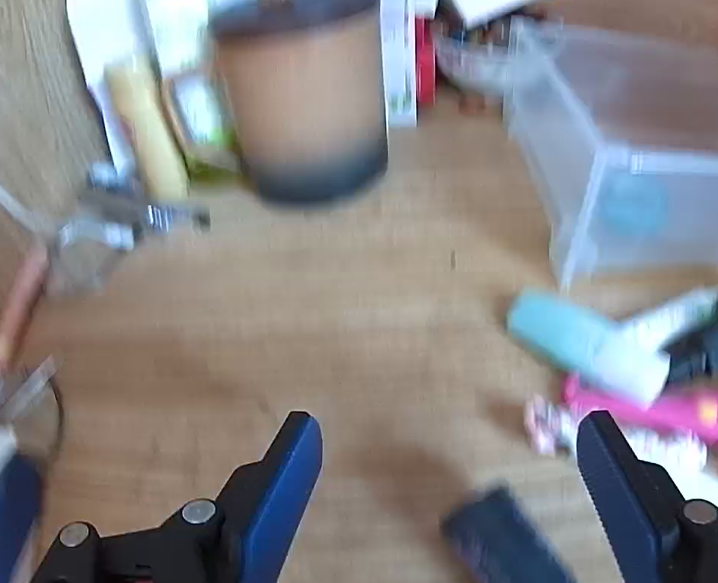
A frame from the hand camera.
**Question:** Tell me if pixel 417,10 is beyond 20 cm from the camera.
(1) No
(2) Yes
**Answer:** (2) Yes

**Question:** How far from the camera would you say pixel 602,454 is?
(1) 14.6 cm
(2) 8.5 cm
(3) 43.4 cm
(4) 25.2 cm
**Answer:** (2) 8.5 cm

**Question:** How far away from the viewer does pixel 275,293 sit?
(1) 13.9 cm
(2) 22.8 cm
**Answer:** (2) 22.8 cm

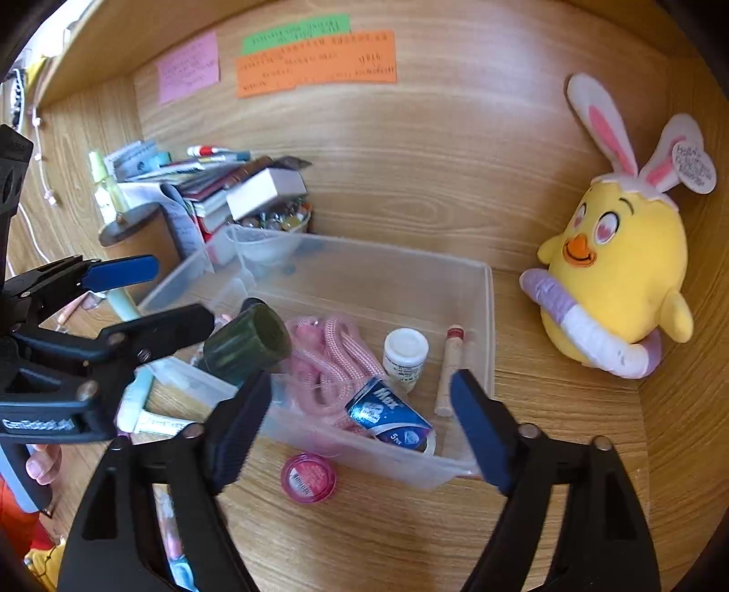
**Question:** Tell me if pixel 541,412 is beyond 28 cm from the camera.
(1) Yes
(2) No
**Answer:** (2) No

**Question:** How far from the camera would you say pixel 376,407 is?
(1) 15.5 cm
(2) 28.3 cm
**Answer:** (1) 15.5 cm

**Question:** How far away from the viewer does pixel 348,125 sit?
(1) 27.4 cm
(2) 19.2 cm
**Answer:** (1) 27.4 cm

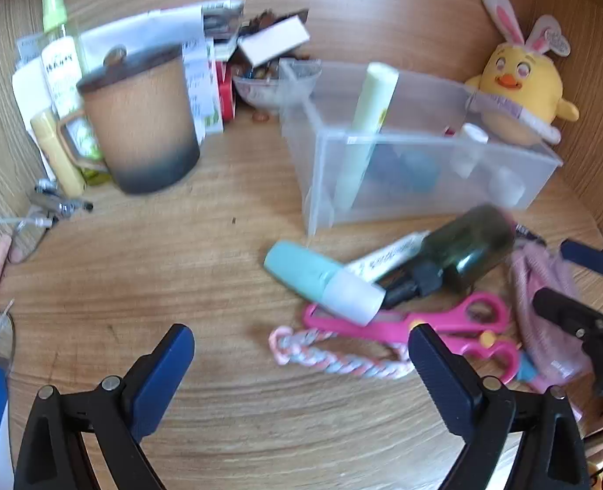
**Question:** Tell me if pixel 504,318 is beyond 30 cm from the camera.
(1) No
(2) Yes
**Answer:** (1) No

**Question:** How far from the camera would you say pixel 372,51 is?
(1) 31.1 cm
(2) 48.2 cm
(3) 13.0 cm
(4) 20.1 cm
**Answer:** (1) 31.1 cm

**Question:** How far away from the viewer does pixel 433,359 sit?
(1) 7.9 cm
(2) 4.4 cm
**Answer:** (1) 7.9 cm

